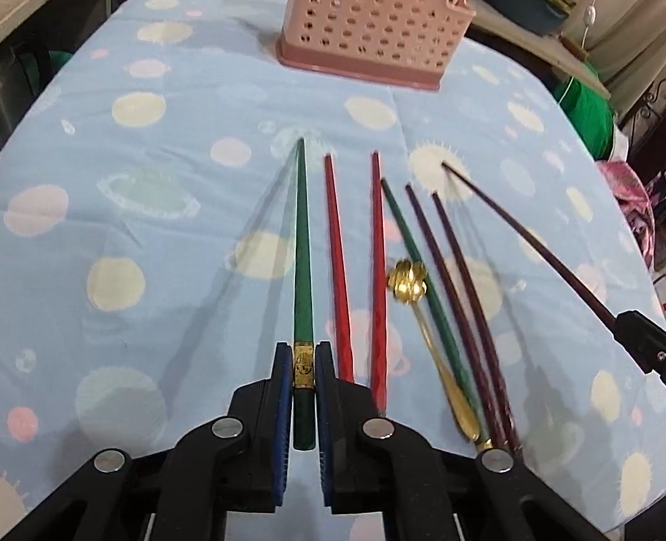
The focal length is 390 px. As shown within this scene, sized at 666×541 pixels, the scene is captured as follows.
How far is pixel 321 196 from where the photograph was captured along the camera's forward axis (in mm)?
267

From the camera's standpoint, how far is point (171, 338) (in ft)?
0.618

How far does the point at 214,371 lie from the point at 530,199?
0.323 metres

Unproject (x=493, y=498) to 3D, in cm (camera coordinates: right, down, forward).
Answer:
(2.8, 3.8, 5.3)

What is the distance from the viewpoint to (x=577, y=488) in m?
0.207

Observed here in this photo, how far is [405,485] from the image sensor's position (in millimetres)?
57

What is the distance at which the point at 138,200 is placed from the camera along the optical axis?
0.725ft

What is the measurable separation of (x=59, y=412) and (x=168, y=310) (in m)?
0.084

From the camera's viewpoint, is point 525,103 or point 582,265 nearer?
point 582,265

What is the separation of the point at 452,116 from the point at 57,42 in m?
0.692

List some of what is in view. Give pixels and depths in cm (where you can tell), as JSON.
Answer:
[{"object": "green chopstick", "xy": [302, 259]}, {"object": "gold flower spoon", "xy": [418, 294], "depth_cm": 24.3}, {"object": "pink perforated utensil basket", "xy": [374, 14], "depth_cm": 30.4}, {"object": "blue spotted tablecloth", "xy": [152, 196], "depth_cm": 22.6}]

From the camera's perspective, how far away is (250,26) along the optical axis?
37.0 centimetres

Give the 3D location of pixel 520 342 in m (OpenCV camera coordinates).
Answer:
(0.137, 0.053, 0.254)

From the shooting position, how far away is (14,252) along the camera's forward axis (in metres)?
0.176

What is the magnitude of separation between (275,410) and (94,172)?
0.745ft

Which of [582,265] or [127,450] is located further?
[582,265]

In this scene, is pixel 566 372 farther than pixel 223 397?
Yes

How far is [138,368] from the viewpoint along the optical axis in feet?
0.573
